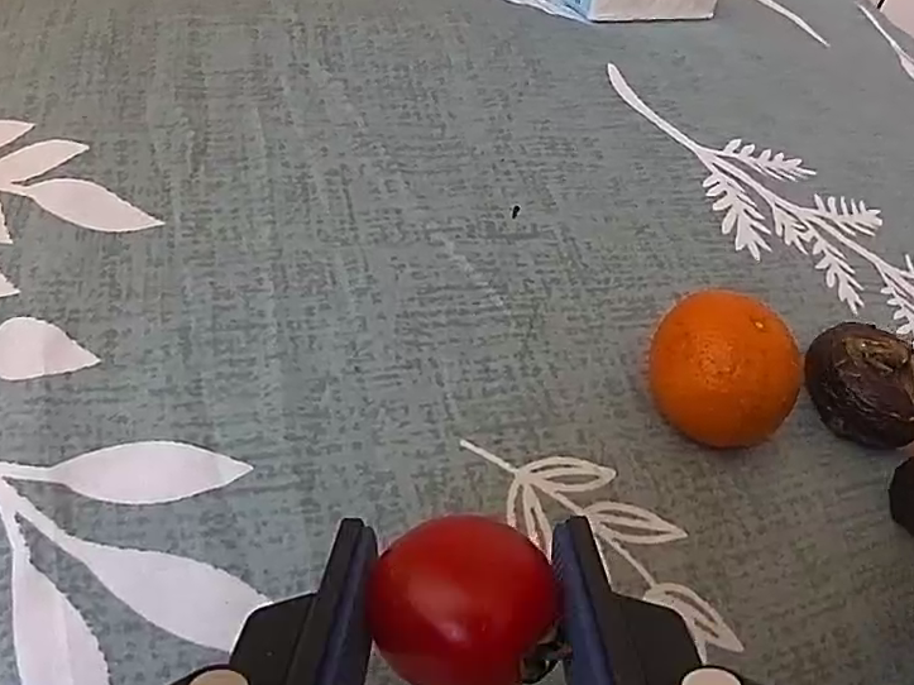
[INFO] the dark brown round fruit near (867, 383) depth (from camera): 20 cm
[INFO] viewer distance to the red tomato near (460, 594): 11 cm
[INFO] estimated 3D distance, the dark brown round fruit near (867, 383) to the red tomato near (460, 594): 15 cm
